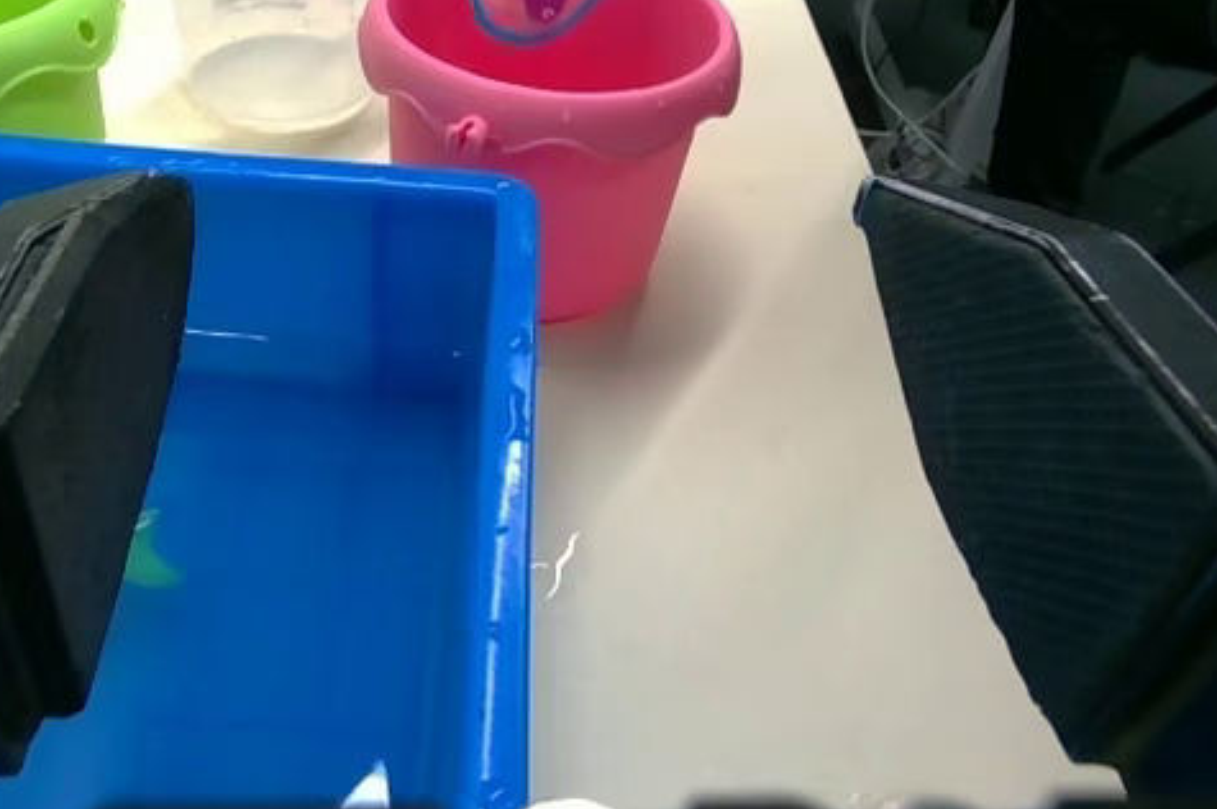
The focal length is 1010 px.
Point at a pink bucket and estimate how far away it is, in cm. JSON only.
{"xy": [590, 113], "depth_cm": 26.0}
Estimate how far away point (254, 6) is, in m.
0.374
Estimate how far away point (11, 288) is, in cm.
6.6
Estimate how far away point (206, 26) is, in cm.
38.4
